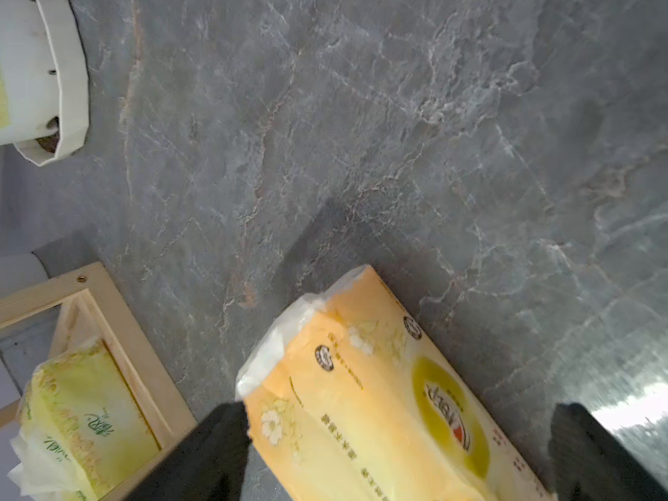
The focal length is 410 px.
[request] Quick sanity check: the surface at x=398, y=66 more than 2.5 in out from the camera? Return a boolean.
[reply] true
[request] Check whether the distance from the camera to the surface at x=646, y=134 is below 10 in. Return a boolean.
[reply] true
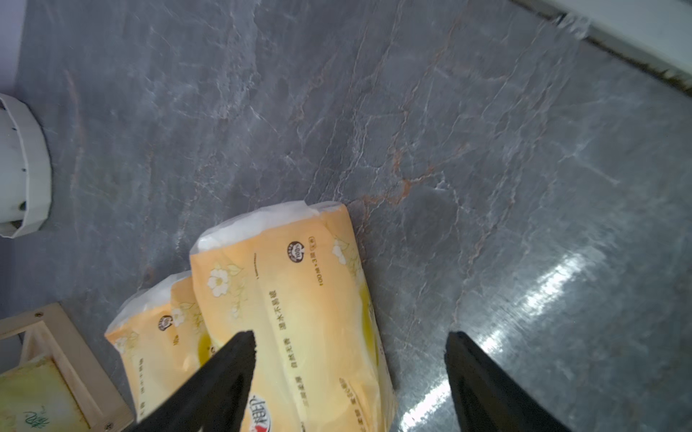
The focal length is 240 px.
[request] Quick sanity check: the surface at x=322, y=83 more than 3 in out from the camera? Return a boolean.
[reply] true
[request] Check whether the distance from the camera to the surface at x=485, y=292 is below 6.7 in. Return a boolean.
[reply] true
